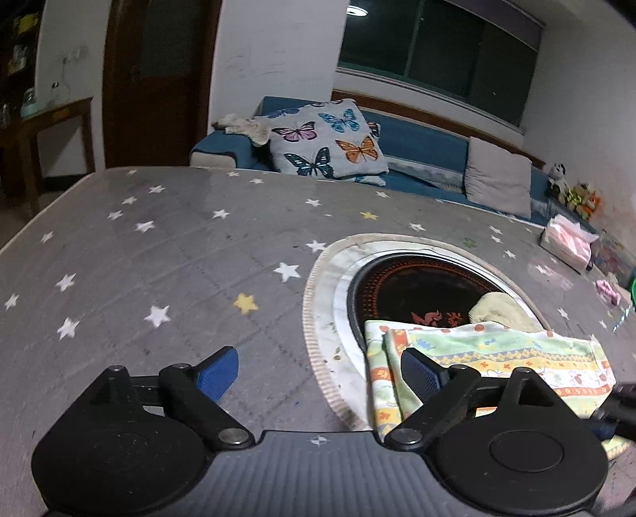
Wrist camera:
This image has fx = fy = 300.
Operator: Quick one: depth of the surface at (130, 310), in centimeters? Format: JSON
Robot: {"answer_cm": 21.3}
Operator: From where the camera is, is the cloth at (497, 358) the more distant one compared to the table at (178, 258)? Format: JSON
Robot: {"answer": false}
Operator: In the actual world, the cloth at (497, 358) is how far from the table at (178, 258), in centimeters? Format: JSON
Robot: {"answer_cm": 32.1}
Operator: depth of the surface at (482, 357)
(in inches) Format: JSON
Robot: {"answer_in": 8.9}
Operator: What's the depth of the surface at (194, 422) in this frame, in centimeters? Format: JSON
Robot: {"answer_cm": 6.7}
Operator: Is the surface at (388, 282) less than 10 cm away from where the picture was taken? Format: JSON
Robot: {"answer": false}
